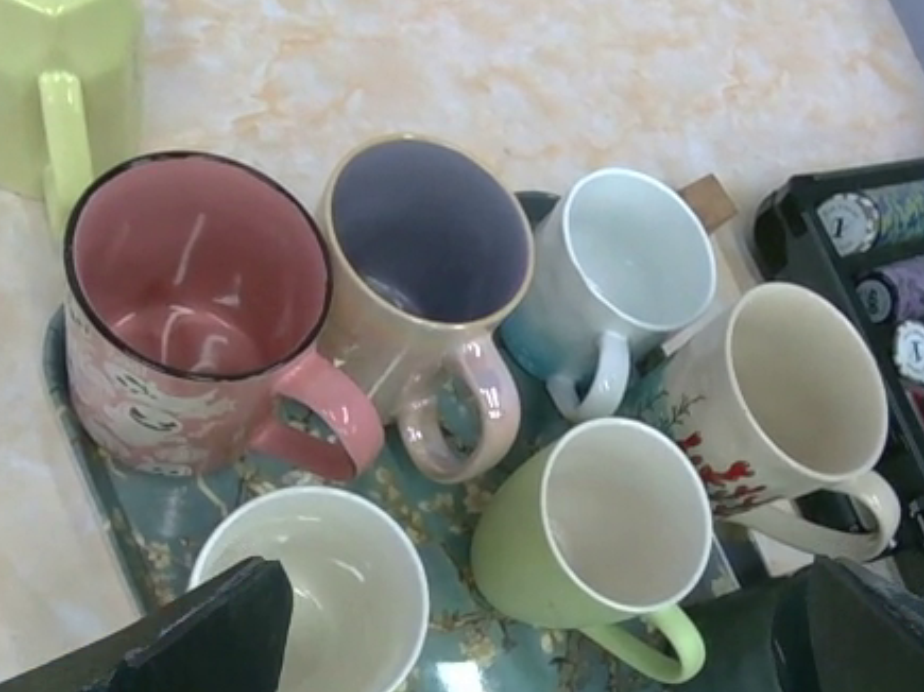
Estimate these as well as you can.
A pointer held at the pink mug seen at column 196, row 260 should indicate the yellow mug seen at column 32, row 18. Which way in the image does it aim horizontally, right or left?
Left
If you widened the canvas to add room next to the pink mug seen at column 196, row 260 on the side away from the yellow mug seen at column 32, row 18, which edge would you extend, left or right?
Right
